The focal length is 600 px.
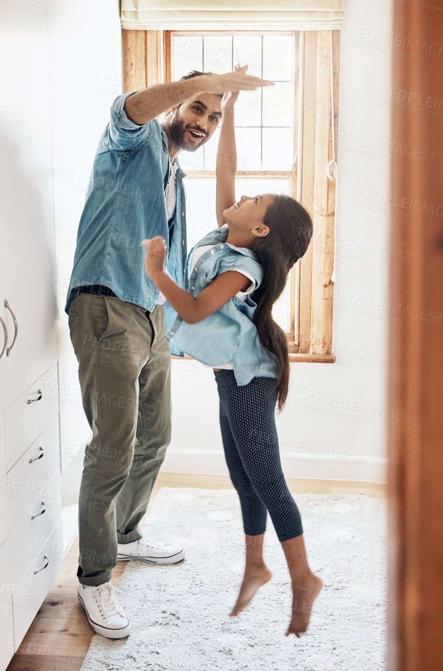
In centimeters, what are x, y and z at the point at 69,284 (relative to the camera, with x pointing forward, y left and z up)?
(190, 48, 16)

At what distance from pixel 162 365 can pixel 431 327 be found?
1615 millimetres

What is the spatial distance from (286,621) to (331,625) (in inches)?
5.3

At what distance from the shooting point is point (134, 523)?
2.18 metres

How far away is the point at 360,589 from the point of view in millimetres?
2044

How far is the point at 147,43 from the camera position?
8.47 feet

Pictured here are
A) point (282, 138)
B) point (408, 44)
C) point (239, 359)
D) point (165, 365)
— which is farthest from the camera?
point (282, 138)

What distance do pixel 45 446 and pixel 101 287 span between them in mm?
515

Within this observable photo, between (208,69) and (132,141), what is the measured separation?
3.97 ft

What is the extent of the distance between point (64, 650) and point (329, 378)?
153 centimetres

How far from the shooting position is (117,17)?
8.16 feet

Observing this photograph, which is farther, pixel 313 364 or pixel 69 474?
pixel 313 364

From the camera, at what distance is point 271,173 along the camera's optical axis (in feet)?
8.79

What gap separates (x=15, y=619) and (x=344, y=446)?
1633 mm

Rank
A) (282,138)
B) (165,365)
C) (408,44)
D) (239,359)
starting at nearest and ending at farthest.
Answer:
1. (408,44)
2. (239,359)
3. (165,365)
4. (282,138)

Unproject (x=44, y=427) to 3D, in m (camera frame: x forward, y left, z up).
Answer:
(1.81, 0.53, -0.27)

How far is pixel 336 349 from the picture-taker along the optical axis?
108 inches

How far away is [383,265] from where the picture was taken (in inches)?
104

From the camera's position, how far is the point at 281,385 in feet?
5.39

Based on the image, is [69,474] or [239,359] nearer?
[239,359]

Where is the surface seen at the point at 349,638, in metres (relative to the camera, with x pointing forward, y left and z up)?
(1.81, -0.38, -0.89)

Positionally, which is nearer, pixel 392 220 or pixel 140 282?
pixel 392 220

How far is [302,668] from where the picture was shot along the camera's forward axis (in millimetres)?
1700
